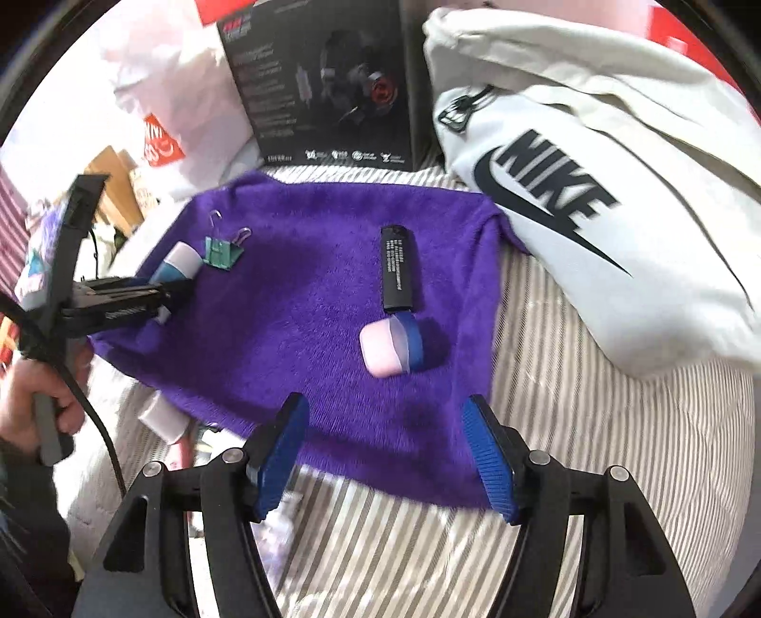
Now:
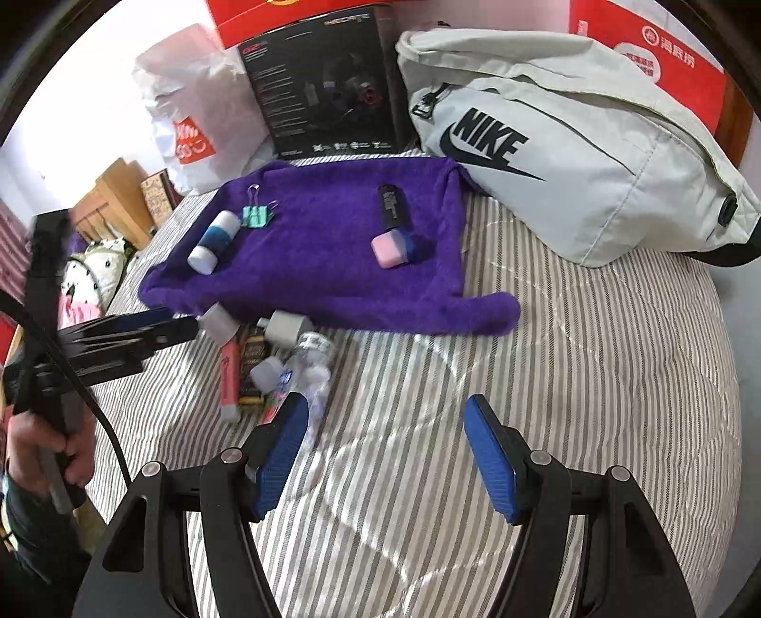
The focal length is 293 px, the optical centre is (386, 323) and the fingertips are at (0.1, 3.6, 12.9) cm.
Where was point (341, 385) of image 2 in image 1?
[308, 532]
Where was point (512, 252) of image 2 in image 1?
[555, 357]
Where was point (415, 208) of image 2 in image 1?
[430, 270]
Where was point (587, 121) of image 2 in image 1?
[704, 197]
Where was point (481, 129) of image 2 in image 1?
[542, 166]
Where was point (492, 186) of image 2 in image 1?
[544, 250]
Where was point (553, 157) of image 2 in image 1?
[650, 240]
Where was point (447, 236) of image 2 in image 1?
[477, 349]
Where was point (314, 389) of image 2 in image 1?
[274, 542]
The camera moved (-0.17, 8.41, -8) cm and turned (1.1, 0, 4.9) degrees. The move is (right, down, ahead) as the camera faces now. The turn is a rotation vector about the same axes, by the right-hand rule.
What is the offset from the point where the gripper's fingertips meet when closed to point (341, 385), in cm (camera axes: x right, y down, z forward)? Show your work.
Same point in image 1: (308, 532)
Lens distortion: too large to triangulate
Estimated depth ≈ 21.4 cm
Right of the camera = (x - centre x) · depth / focal length = (341 - 386) · 21.4 / 293 = -3.3 cm
Down from the camera = (y - centre y) · depth / focal length = (385 - 323) · 21.4 / 293 = 4.5 cm
Offset = (right, down, depth) - fingertips = (-3.3, 4.5, 21.4) - (0.1, 3.6, 12.9) = (-3.4, 0.9, 8.5) cm
Between the fingers? no
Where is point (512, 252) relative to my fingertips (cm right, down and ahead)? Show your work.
Same point in image 1: (555, 357)
Lens distortion: too large to triangulate
Estimated depth ≈ 25.5 cm
Right of the camera ≈ 11.9 cm
Down from the camera ≈ -6.7 cm
Offset = (right, down, depth) - fingertips = (11.9, -6.7, 25.5) - (0.1, 3.6, 12.9) = (11.8, -10.3, 12.6) cm
Between the fingers? no
